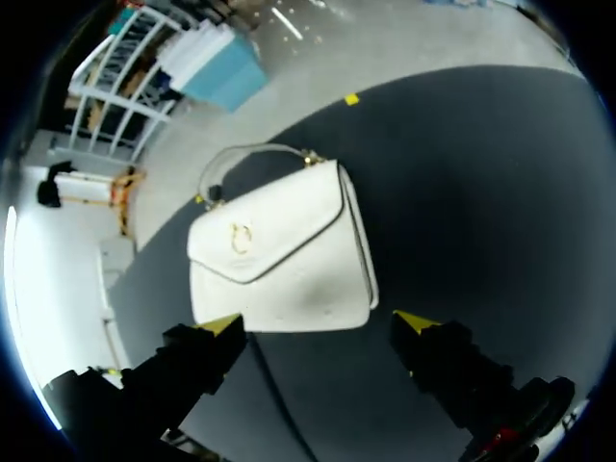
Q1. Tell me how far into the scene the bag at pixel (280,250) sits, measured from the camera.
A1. Roughly 15.8 centimeters

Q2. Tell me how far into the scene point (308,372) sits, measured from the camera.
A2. Roughly 20.7 centimeters

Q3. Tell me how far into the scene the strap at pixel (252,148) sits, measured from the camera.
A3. Roughly 25.1 centimeters

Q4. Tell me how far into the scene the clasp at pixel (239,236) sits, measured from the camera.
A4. Roughly 17.8 centimeters

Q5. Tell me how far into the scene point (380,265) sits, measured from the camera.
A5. Roughly 18.5 centimeters

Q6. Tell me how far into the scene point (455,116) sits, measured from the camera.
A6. Roughly 15.4 centimeters

